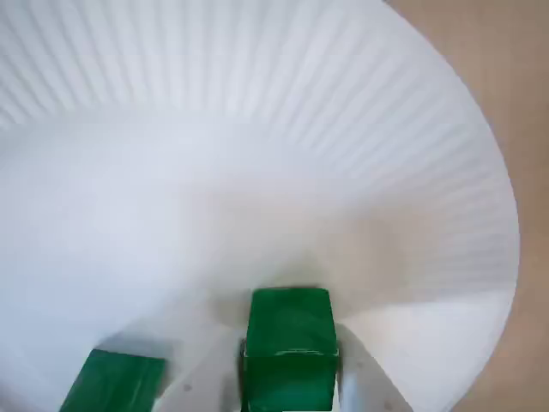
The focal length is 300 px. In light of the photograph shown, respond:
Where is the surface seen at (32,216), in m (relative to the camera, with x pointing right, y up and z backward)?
(-0.055, 0.002, -0.076)

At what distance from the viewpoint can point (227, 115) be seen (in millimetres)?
71

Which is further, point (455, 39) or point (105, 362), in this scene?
point (105, 362)

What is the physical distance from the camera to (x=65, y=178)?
7.3 centimetres

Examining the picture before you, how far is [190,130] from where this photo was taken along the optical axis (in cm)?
7.2

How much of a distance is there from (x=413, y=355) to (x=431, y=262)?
0.034 m

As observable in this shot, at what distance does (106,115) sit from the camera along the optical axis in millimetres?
68

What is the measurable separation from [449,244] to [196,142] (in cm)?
7.7

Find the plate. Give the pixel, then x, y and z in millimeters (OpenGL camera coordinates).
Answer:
[256, 129], at (2, 24, -73)

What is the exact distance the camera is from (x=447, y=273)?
90 millimetres

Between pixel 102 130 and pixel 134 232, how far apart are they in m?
0.027

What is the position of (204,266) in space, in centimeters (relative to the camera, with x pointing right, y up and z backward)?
(-1.4, -1.2, -8.9)

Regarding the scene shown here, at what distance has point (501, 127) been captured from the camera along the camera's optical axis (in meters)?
0.080

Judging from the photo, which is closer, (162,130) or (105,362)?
(162,130)

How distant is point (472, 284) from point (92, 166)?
0.111 meters

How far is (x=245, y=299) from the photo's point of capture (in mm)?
96

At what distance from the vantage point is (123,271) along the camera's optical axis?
3.40 inches

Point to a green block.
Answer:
[290,324]
